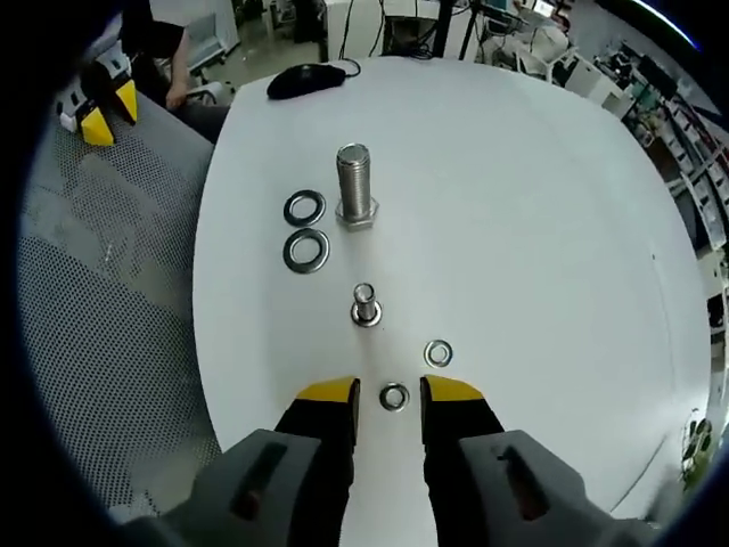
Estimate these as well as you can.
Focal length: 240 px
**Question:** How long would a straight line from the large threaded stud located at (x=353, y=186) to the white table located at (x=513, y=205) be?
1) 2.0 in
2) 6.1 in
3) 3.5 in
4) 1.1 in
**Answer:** 2

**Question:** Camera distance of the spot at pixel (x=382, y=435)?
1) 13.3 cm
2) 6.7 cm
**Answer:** 1

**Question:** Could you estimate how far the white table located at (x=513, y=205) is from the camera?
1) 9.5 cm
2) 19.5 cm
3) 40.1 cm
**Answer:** 2

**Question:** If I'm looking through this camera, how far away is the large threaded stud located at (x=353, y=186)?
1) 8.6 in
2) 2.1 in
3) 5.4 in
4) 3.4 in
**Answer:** 3

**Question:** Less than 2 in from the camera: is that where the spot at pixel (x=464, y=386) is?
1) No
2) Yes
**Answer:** 1

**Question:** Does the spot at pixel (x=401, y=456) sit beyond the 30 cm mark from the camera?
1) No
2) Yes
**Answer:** 1

